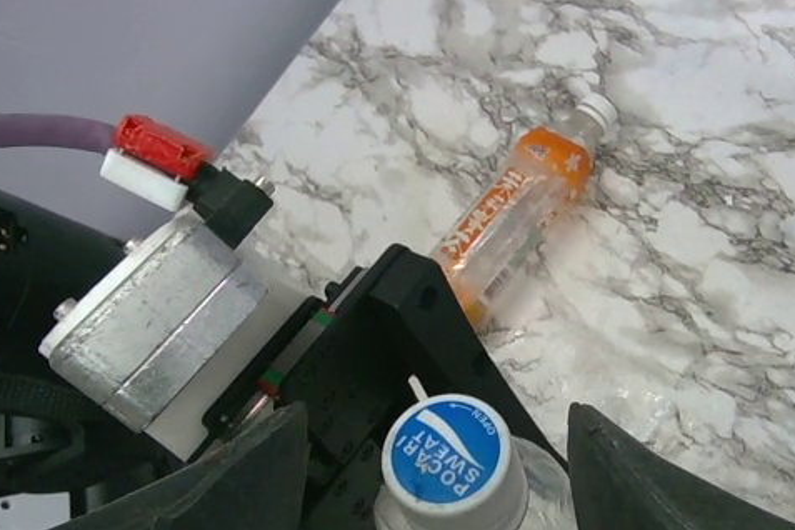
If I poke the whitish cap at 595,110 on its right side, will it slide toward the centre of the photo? Yes.
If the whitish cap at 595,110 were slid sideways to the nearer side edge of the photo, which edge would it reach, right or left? Right.
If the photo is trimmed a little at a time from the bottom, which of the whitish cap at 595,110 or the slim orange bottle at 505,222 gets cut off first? The slim orange bottle.
